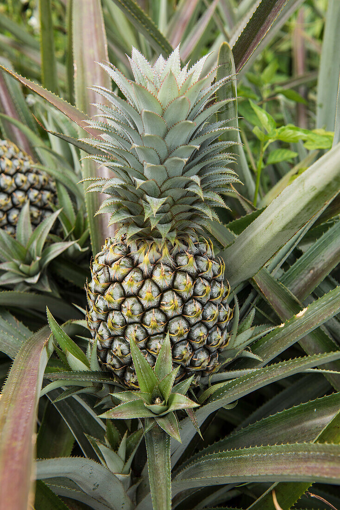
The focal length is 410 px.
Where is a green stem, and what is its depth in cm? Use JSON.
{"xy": [260, 168], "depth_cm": 48.8}
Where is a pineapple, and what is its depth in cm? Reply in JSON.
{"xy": [160, 219], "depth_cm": 33.0}
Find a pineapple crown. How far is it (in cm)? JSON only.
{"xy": [162, 149], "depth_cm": 33.1}
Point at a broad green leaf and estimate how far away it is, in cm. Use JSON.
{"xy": [233, 116], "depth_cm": 39.3}
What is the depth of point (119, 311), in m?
0.34
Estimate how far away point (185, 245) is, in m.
0.36
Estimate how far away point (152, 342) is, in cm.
34.1
